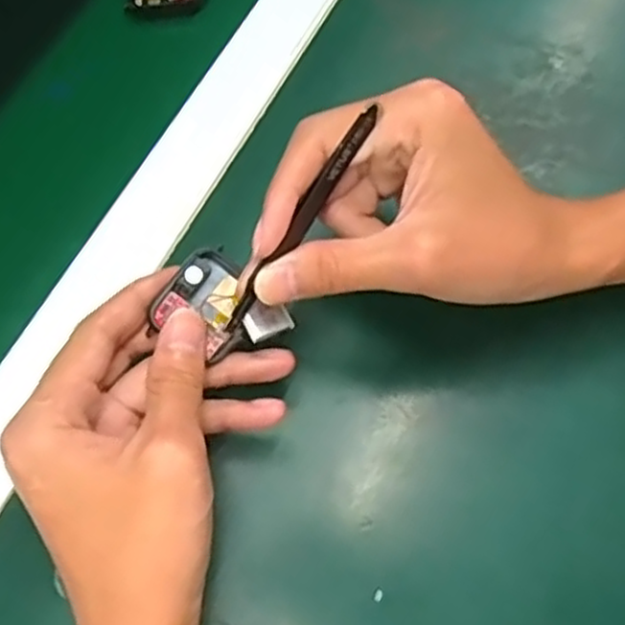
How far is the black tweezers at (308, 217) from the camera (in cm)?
29.0
